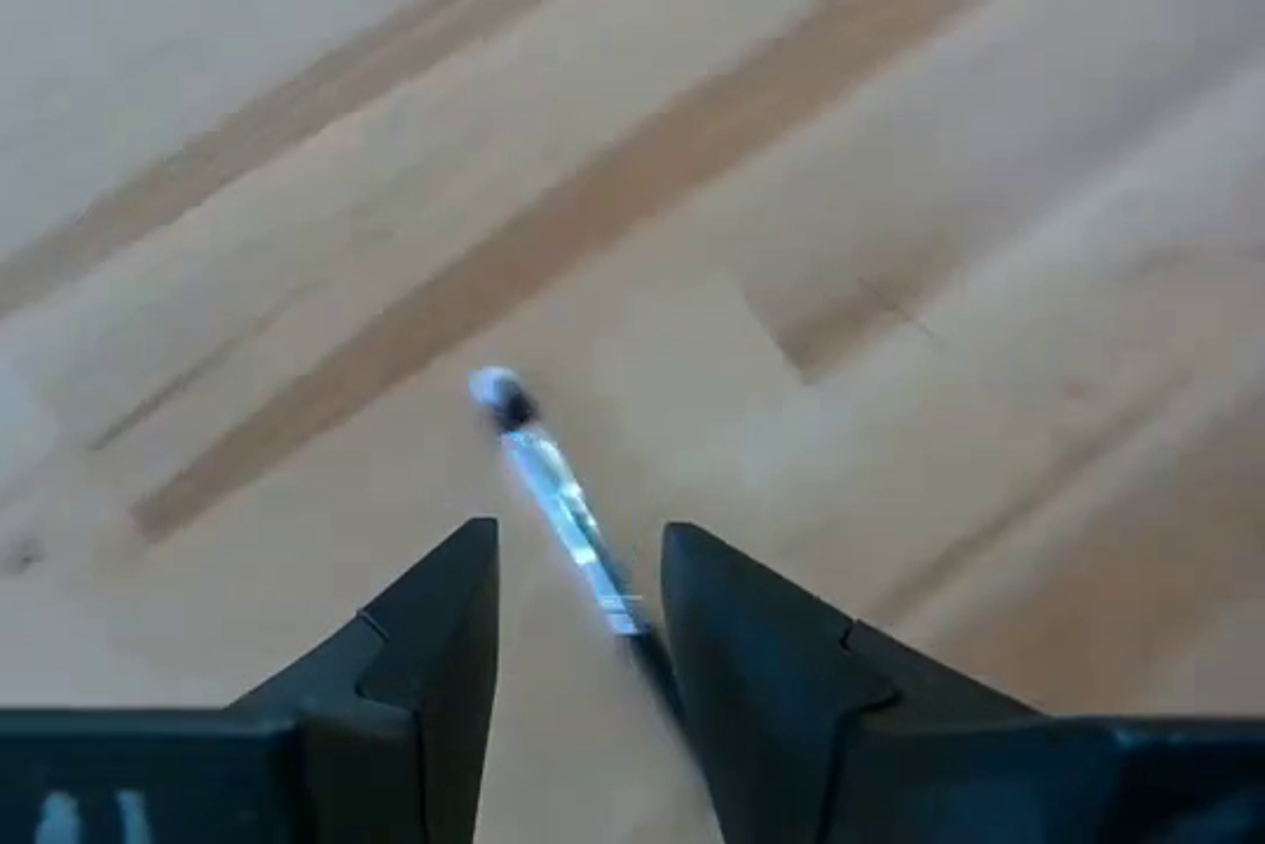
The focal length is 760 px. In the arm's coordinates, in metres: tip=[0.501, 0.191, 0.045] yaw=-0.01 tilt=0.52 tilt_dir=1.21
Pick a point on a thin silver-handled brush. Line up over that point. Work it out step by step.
Thin silver-handled brush: pixel (502, 397)
Spot straight below the gripper: (578, 562)
Gap right in the picture ≈ -0.012 m
Gap up in the picture ≈ 0.026 m
Picture right, in the arm's axes = (cos(yaw), sin(yaw)) = (cos(-0.01), sin(-0.01)) = (1.000, -0.010)
Picture up, in the arm's axes = (-sin(yaw), cos(yaw)) = (0.010, 1.000)
Move = gap right · picture right + gap up · picture up = -0.012 · (1.000, -0.010) + 0.026 · (0.010, 1.000) = (-0.012, 0.026) m
New position = tip + move = (0.501, 0.191) + (-0.012, 0.026) = (0.489, 0.217) m
Distance to move = √((-0.012)² + 0.026²) = 0.029 m
Already lined up (within 0.02 m)? 0.029 ≥ 0.02, so no
